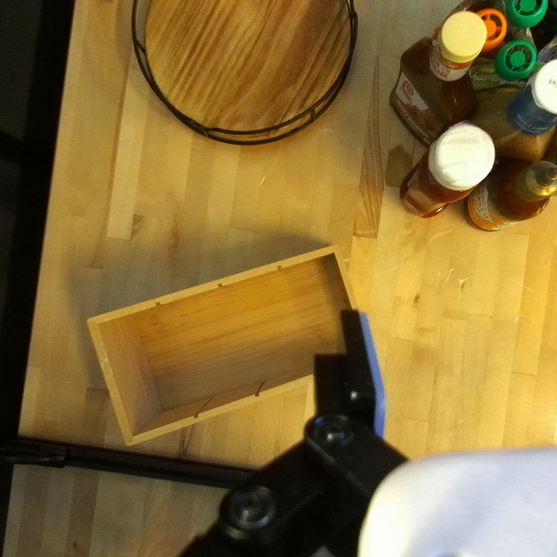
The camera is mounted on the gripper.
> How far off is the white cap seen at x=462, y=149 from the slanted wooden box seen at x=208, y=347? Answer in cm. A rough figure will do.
About 34 centimeters.
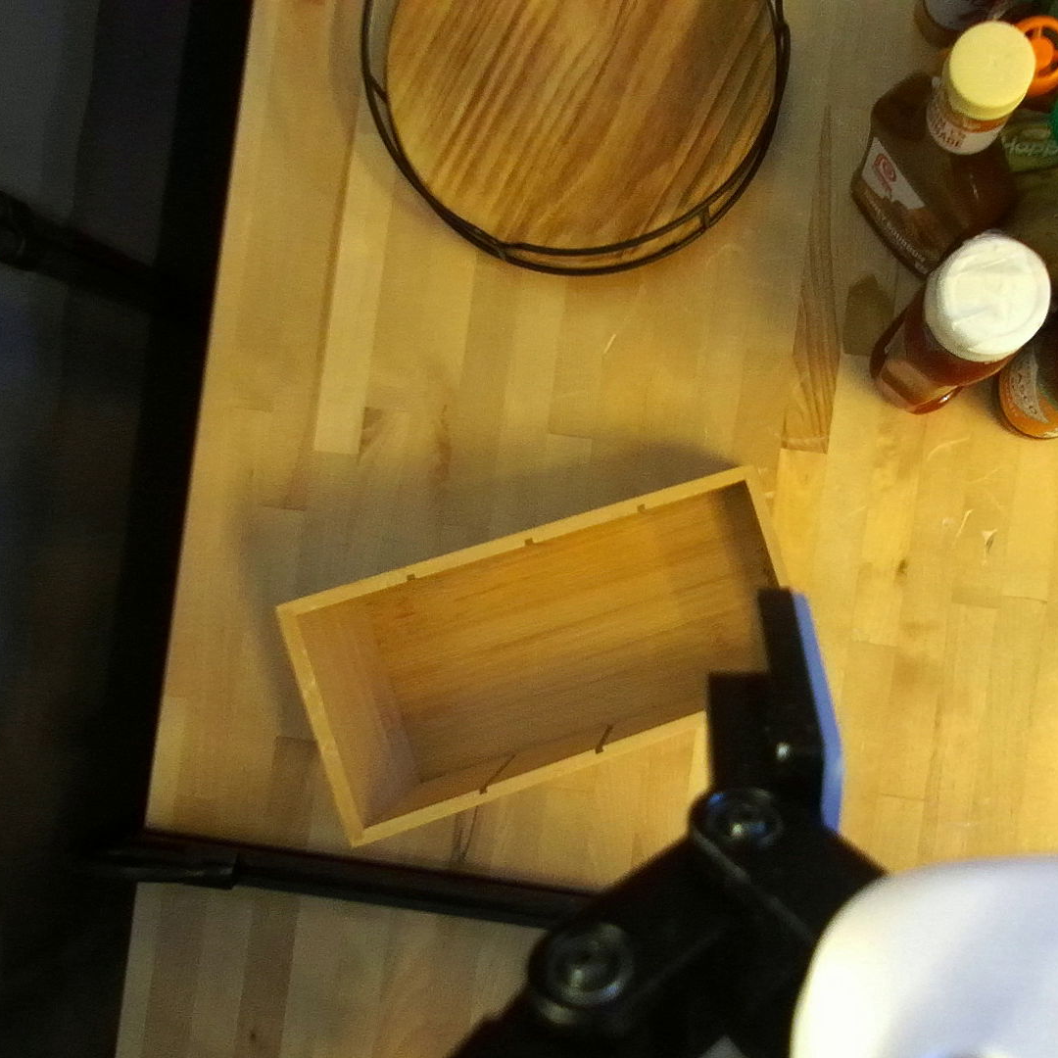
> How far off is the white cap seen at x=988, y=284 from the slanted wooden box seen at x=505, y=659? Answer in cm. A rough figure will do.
About 34 centimeters.
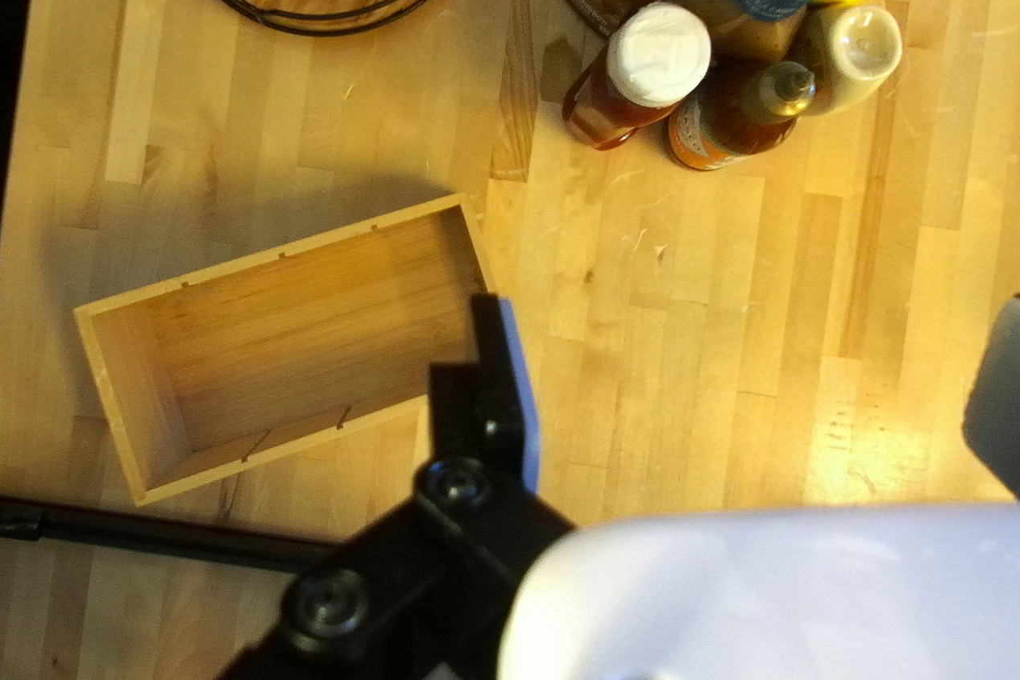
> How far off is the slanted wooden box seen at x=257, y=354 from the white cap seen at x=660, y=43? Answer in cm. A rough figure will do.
About 34 centimeters.
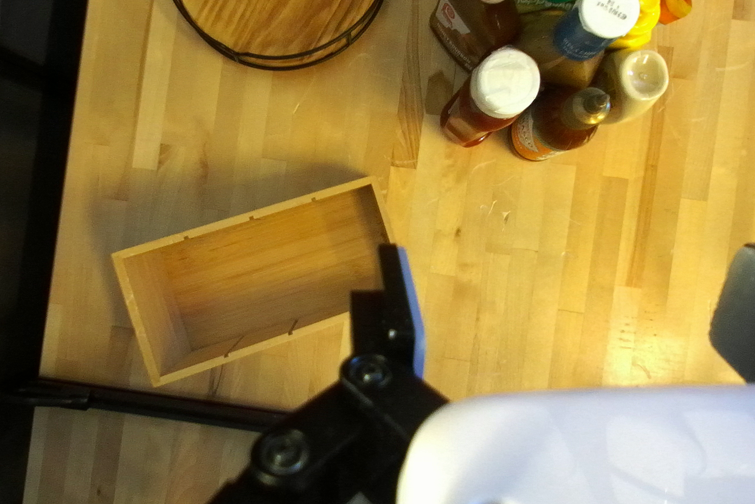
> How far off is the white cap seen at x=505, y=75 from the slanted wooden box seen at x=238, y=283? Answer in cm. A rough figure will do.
About 34 centimeters.
